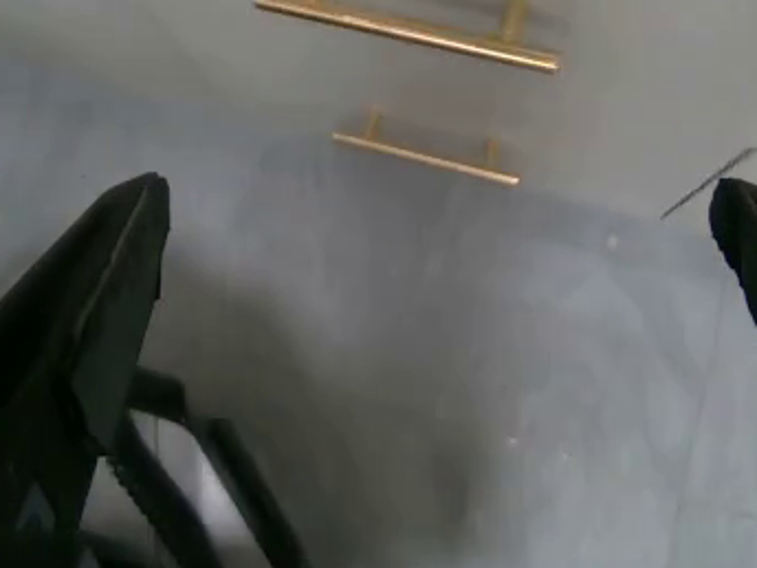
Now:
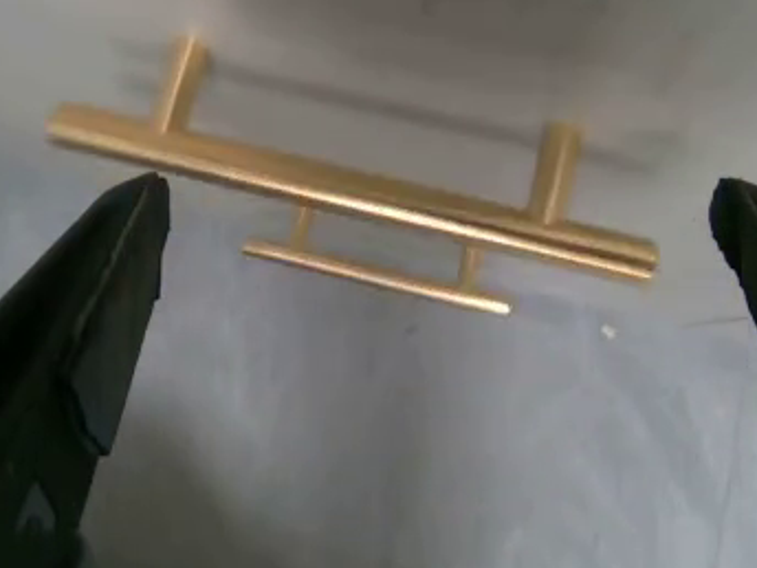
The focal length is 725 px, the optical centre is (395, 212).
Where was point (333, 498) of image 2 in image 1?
[388, 365]
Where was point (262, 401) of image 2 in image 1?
[336, 290]
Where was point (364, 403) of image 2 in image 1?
[414, 294]
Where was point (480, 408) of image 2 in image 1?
[506, 301]
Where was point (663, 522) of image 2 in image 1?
[651, 395]
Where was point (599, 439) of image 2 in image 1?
[601, 328]
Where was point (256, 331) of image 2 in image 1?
[332, 236]
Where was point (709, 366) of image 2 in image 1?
[694, 275]
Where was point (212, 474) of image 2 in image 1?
[295, 343]
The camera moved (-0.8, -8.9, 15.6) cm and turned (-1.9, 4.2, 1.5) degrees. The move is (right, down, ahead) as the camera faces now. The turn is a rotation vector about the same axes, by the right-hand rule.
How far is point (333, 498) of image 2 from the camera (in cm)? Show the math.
Same point in image 1: (388, 365)
Lens distortion: small
Without the rotation = (388, 365) rotated by (1.9, -4.2, -1.5) degrees = (339, 341)
Disparity in y = 341 - 498 = -157 px
Pixels from centre = 341 - 212 = 129 px
Depth = (focal length * move down - pixels from centre * move ahead) / disparity = (725 * (-8.9) - 129 * 15.6) / (-157) = (-6452.5 - 2012.4) / (-157) = -8464.9 / (-157) = 53.9 cm
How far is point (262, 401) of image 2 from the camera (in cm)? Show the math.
Same point in image 1: (336, 290)
Lens distortion: small
Without the rotation = (336, 290) rotated by (1.9, -4.2, -1.5) degrees = (284, 269)
Disparity in y = 269 - 401 = -132 px
Pixels from centre = 269 - 212 = 57 px
Depth = (focal length * move down - pixels from centre * move ahead) / disparity = (725 * (-8.9) - 57 * 15.6) / (-132) = (-6452.5 - 889.2) / (-132) = -7341.7 / (-132) = 55.6 cm
